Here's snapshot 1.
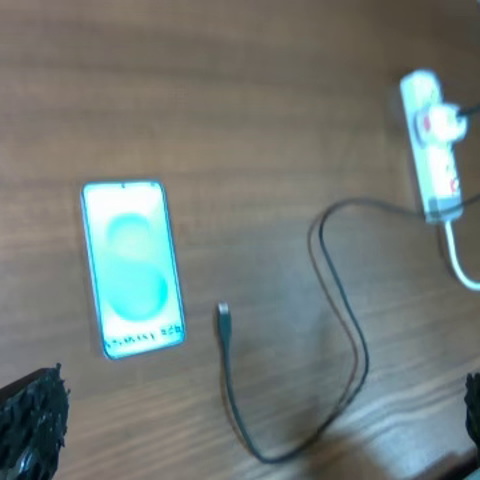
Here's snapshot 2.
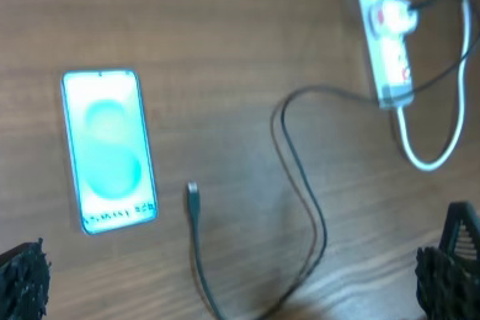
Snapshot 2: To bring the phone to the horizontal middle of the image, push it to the right.
